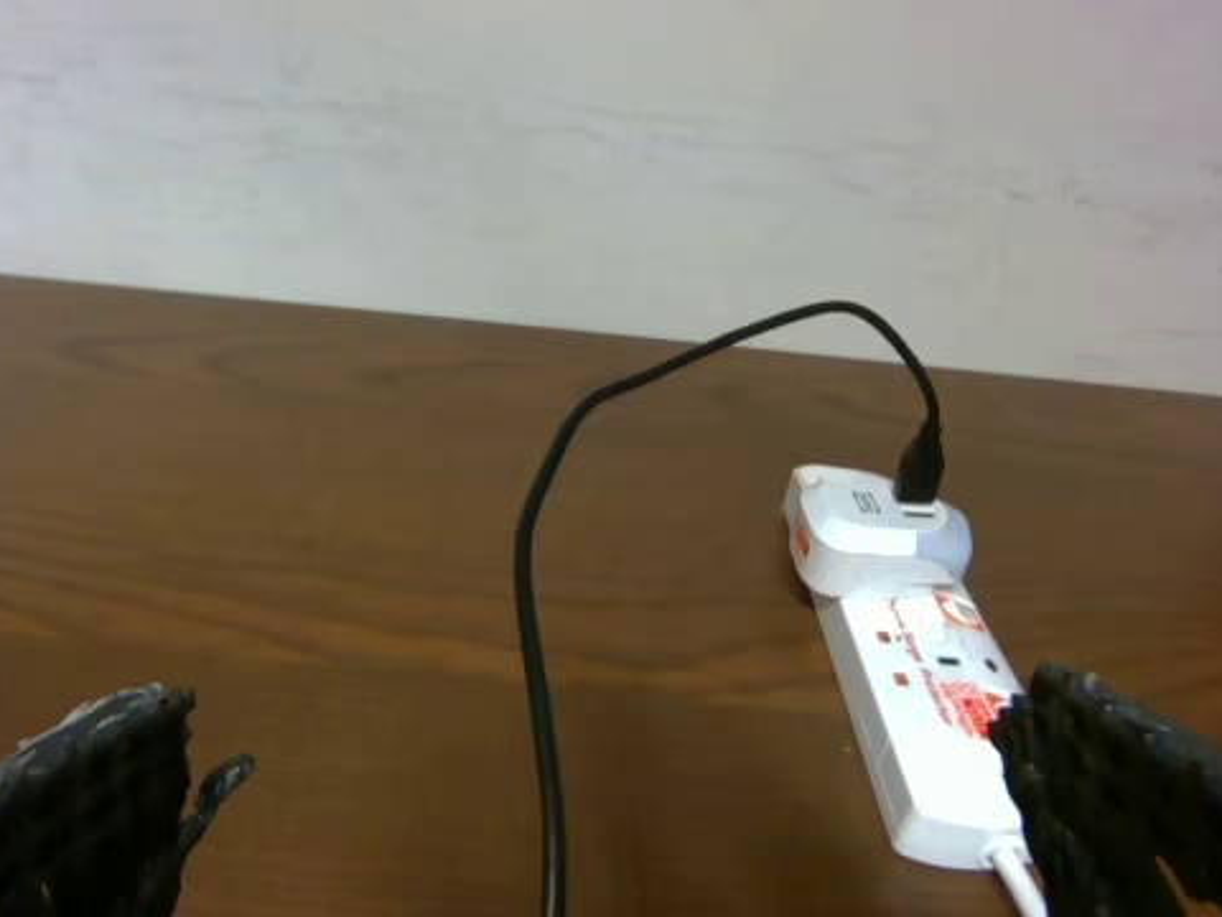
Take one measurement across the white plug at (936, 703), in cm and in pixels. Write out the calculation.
Physical span: about 15.9 cm
Edges: (856, 472), (993, 864)
Span in pixels = sqrt((993 - 856)^2 + (864 - 472)^2) = 415 px
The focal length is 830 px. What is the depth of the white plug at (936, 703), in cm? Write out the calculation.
Depth = focal length * physical span / span in pixels = 830 * 15.9 / 415 = 31.8 cm
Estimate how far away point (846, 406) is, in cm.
54.8
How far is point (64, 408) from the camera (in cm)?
46.4
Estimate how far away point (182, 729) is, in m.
0.10
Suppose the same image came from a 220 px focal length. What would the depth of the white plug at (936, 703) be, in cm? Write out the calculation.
Depth = focal length * physical span / span in pixels = 220 * 15.9 / 415 = 8.4 cm
